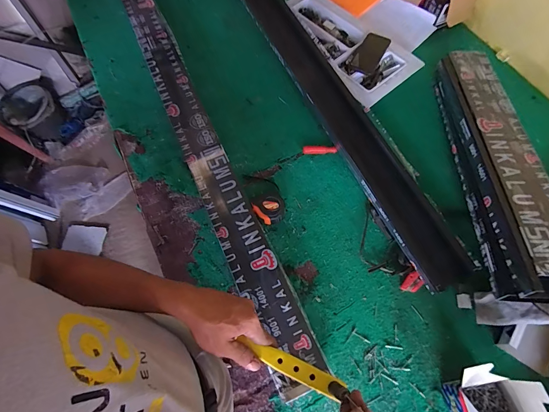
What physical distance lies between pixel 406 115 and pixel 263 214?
524 millimetres

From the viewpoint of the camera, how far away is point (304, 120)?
0.90 metres

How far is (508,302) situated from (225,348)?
23.27 inches

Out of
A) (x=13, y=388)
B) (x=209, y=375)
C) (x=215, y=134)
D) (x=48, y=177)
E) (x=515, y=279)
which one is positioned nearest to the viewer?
(x=13, y=388)

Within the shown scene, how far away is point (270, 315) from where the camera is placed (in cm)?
62.9

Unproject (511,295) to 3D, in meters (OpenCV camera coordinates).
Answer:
(0.456, 0.172, 0.606)

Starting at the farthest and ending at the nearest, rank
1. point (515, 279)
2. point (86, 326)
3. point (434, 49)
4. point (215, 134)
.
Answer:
point (434, 49), point (215, 134), point (515, 279), point (86, 326)

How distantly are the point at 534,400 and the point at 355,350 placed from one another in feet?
0.97

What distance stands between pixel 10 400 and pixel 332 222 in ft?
2.24

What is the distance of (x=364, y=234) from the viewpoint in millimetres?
763

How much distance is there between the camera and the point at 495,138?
0.74 metres

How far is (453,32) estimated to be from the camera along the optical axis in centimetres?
102.9

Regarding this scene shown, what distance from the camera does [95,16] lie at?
1.00m

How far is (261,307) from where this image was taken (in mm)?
636

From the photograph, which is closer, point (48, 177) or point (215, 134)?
point (215, 134)

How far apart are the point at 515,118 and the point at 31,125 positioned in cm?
175.0

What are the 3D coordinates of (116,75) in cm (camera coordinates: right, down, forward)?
(-48.5, -39.7, 94.1)

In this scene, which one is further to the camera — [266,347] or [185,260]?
[185,260]

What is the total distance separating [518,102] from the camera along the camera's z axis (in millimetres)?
948

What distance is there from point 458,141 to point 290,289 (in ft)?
1.87

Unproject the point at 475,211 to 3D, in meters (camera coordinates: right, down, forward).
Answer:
(0.458, 0.012, 0.719)

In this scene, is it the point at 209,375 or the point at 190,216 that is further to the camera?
the point at 190,216

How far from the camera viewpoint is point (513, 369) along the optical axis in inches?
25.20
